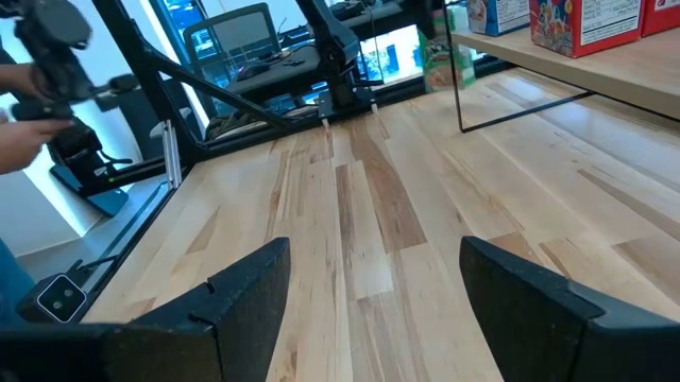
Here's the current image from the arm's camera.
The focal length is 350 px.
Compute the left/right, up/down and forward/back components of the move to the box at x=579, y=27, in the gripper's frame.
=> 5.8 inches to the right, 3.1 inches up, 6.3 inches forward
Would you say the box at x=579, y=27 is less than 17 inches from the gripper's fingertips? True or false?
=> True
